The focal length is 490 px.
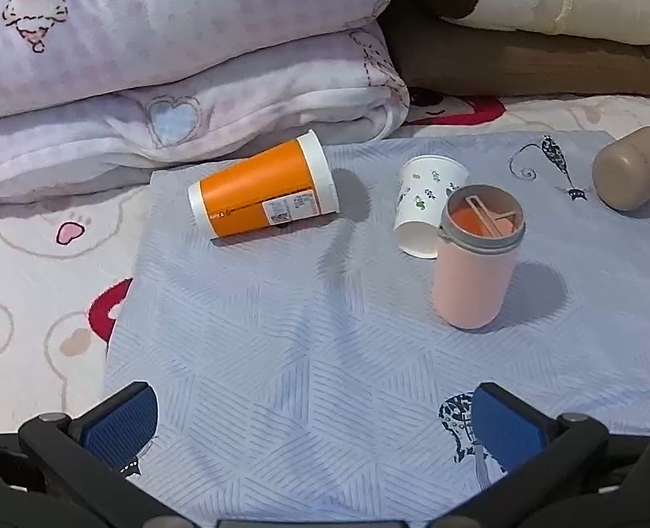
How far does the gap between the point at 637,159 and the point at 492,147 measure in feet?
0.62

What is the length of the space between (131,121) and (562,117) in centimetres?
59.5

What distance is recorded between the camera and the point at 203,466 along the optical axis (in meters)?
0.34

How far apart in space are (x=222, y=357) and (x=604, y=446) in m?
0.36

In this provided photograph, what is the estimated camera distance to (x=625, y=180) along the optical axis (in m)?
0.45

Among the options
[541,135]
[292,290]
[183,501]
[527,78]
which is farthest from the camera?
[527,78]

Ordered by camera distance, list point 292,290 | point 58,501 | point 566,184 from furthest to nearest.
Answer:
1. point 566,184
2. point 292,290
3. point 58,501

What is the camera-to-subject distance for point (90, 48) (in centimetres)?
44.9

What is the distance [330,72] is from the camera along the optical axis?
531 mm

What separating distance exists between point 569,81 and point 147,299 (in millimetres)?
671

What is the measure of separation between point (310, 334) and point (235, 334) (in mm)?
67

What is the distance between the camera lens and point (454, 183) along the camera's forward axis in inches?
17.84

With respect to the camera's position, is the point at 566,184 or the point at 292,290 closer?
the point at 292,290

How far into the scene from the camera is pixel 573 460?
7.7cm

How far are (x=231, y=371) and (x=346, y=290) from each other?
127 mm

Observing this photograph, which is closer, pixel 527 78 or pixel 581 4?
pixel 581 4

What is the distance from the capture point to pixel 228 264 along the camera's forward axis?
48.4 cm

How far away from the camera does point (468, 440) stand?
343 millimetres

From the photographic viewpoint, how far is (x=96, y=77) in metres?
0.48

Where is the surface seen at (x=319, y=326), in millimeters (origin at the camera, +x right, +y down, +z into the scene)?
(-5, 53, 418)

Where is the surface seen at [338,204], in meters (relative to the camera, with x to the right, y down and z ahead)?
(0.014, -0.058, 0.479)

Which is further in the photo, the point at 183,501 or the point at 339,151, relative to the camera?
the point at 339,151

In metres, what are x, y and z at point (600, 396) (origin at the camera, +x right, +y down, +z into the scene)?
(0.229, 0.108, 0.349)
